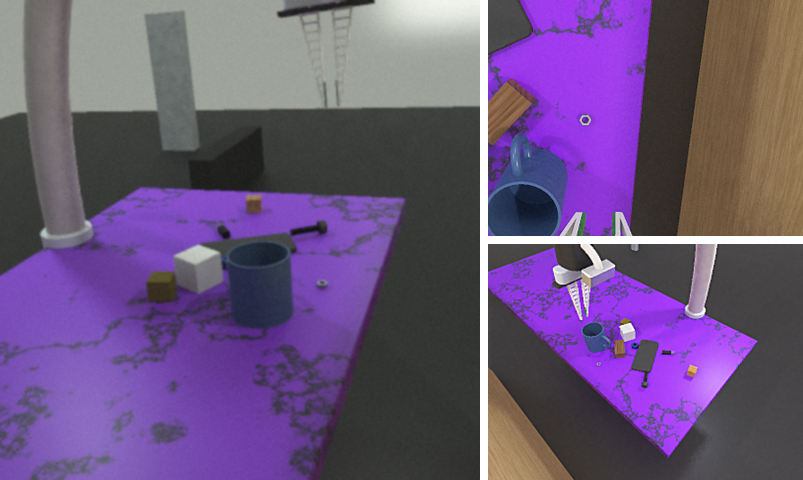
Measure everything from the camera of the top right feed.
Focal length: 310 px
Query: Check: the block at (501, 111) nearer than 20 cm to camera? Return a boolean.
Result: false
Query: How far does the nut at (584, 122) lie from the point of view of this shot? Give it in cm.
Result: 38.7 cm
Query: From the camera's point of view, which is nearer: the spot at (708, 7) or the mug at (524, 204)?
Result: the mug at (524, 204)
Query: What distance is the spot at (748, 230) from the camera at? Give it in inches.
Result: 28.5 in
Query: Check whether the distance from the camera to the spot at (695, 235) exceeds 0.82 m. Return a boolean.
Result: true
